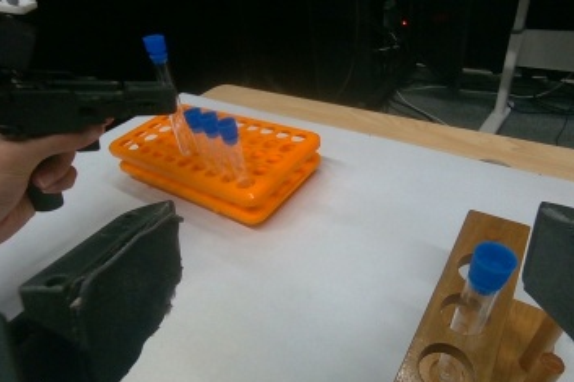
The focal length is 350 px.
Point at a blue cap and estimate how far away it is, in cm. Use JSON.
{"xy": [493, 260], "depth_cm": 14.2}
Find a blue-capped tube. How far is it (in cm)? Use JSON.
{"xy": [153, 41], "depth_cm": 28.5}
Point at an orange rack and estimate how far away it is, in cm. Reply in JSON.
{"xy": [280, 147], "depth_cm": 38.1}
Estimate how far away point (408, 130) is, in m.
0.51
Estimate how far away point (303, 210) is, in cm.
36.9
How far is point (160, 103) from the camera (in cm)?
30.3
